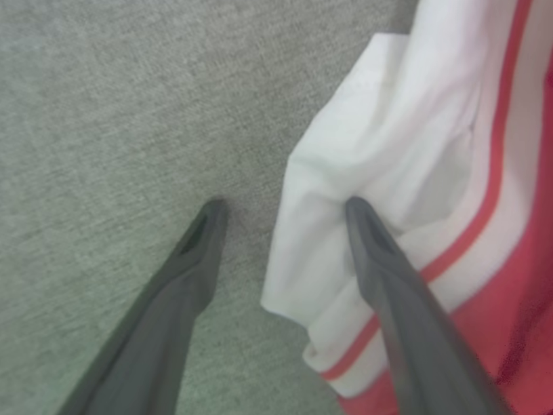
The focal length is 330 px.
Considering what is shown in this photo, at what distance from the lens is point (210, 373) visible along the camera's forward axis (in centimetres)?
10.9

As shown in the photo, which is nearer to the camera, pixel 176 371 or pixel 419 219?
pixel 176 371

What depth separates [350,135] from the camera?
3.69 inches

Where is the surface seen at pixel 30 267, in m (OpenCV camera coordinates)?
(-0.072, 0.017, 0.101)

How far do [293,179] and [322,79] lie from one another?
31mm

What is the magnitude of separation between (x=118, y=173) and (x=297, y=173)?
0.05 m

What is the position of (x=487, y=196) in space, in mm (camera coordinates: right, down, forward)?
(64, -3, 96)

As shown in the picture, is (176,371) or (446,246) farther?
(446,246)

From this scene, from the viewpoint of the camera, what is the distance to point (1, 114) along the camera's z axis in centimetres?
9.6

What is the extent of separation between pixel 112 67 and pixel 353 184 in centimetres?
7.7

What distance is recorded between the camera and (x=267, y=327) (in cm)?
10.7

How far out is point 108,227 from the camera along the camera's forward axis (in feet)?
0.33

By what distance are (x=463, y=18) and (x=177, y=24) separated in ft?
0.27

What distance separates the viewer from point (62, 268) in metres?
0.10

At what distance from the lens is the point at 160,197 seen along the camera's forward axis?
0.325 feet

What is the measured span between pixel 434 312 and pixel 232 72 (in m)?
0.08

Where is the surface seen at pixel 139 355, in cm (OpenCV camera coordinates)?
(-2.5, 2.7, 6.3)

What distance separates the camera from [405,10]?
0.09 metres

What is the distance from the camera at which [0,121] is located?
9.7 centimetres

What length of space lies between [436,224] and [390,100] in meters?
0.04
